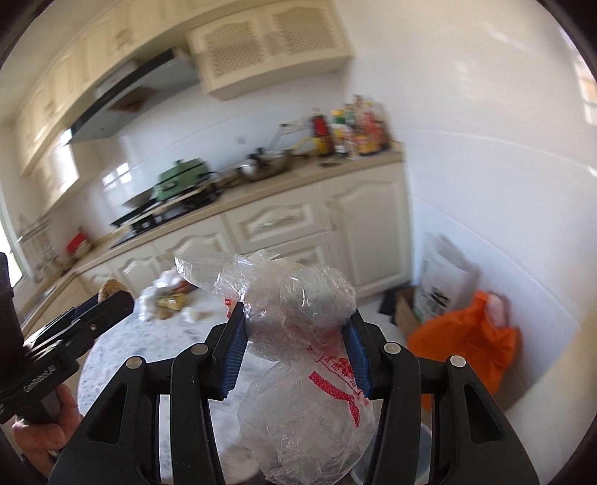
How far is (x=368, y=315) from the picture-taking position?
1.162m

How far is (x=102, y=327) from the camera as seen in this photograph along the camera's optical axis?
0.094m

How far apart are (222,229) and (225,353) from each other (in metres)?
0.927

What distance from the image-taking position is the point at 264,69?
85.0 centimetres

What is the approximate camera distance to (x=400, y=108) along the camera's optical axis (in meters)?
0.709

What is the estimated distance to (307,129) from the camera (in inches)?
50.12

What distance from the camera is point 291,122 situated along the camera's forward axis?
125.3 centimetres

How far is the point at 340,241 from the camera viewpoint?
101.5cm

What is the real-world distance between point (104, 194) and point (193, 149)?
0.881 m

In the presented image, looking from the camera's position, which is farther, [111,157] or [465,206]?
[111,157]

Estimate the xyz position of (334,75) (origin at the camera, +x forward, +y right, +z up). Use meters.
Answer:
(1.123, 0.259, 1.055)

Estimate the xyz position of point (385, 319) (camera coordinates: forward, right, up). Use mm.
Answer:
(1101, 485, -388)

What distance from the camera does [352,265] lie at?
108.0cm

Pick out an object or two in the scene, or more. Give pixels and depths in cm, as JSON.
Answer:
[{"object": "plastic bag", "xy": [299, 299], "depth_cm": 9.1}]

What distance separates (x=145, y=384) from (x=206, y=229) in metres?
0.953

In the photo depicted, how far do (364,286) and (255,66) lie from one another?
1234mm

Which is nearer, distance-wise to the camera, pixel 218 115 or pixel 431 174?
pixel 431 174

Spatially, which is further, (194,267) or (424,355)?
(424,355)
